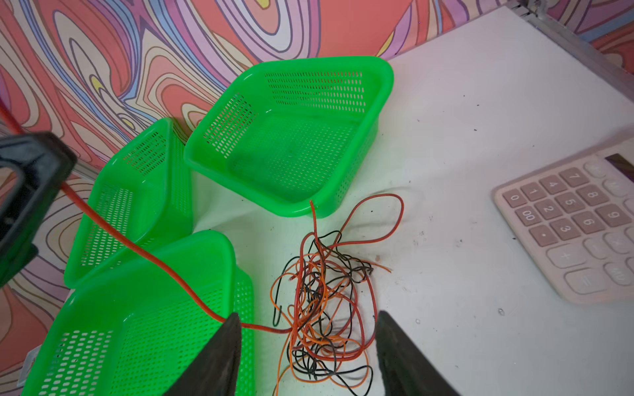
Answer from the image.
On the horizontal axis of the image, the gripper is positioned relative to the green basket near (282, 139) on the right.
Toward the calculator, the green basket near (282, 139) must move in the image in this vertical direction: down.
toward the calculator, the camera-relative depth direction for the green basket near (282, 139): closer
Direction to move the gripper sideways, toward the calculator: right.
